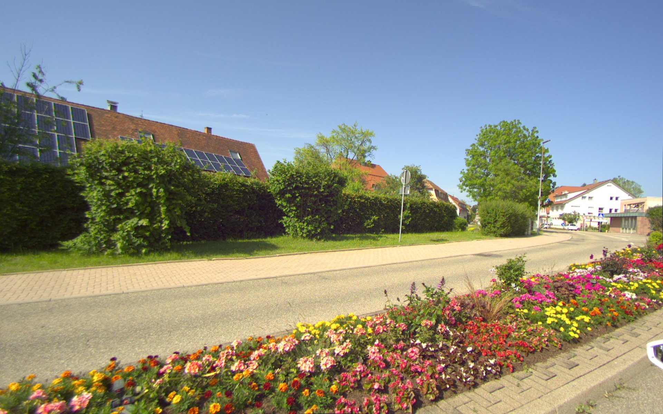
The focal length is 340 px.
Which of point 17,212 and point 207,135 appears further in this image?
point 207,135

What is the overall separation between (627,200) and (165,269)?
317 ft

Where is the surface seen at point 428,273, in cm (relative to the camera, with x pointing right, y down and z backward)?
(228, 151, -826)

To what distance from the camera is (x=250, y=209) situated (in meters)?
13.7

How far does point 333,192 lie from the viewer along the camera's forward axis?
44.1ft

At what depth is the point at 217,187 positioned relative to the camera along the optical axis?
12.3m

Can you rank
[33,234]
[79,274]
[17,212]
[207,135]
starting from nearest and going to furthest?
[79,274], [17,212], [33,234], [207,135]

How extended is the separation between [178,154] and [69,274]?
3.65 metres

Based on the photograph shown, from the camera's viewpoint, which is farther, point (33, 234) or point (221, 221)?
point (221, 221)

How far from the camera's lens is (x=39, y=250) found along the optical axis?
8870 millimetres

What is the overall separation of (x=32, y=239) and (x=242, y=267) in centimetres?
582

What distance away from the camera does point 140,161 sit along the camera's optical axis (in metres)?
8.60

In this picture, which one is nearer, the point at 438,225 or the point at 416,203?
the point at 416,203

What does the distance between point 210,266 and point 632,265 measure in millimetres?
9653

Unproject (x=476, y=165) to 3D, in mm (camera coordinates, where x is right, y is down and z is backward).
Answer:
(16970, -5076, -40540)

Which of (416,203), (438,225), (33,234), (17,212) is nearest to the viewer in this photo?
(17,212)

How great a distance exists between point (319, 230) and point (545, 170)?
31068 millimetres

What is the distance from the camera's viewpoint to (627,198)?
75.7 m

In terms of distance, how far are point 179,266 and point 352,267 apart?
4256mm

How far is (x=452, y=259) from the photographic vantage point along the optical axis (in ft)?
35.5

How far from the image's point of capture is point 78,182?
338 inches

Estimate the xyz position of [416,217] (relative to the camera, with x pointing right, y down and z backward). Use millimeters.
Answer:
(5361, 499, -22134)

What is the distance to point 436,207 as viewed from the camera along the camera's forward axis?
23.9 meters
